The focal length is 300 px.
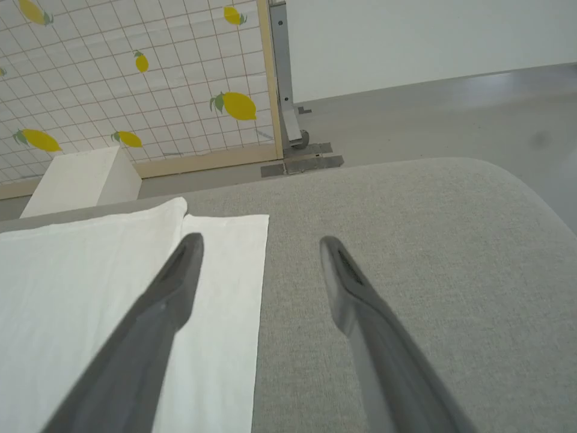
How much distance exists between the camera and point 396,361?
0.222ft

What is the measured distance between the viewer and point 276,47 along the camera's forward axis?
82.8 cm

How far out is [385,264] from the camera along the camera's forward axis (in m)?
0.293

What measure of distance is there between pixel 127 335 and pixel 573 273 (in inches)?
14.74

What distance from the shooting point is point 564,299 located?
274mm

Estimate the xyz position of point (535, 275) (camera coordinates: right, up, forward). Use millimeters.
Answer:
(224, -53, 290)

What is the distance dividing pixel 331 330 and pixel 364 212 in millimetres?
141

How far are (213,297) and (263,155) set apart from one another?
0.705 metres

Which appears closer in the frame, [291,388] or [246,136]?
[291,388]

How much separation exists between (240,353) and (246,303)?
43mm

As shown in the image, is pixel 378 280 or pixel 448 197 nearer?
pixel 378 280

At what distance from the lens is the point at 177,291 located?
81mm

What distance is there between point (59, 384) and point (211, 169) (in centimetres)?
78.1

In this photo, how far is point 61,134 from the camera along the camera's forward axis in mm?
775

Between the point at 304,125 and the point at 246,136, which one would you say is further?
the point at 304,125

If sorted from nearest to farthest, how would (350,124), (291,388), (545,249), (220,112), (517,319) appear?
(291,388) → (517,319) → (545,249) → (220,112) → (350,124)

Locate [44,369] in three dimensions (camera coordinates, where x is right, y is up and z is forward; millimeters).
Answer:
(-217, -137, 233)

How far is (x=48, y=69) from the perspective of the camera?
63.5 centimetres

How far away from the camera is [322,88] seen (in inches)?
38.47

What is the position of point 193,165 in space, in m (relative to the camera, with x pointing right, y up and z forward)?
(-0.305, 0.163, 0.926)

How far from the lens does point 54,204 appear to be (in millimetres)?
703

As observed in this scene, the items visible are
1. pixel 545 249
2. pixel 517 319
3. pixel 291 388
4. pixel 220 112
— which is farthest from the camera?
pixel 220 112
